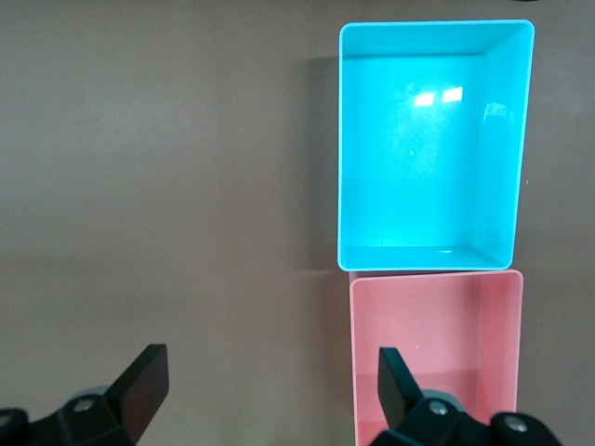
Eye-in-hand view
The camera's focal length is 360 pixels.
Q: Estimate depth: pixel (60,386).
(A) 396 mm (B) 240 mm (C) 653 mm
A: (C)
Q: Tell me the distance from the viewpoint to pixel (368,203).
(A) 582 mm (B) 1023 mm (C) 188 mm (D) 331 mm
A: (A)
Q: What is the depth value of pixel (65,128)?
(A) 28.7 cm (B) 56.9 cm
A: (B)
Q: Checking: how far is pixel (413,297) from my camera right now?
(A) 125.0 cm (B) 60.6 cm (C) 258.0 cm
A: (B)
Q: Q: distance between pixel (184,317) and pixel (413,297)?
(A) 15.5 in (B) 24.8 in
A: (A)
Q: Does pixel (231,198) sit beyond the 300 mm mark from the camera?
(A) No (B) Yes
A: (B)
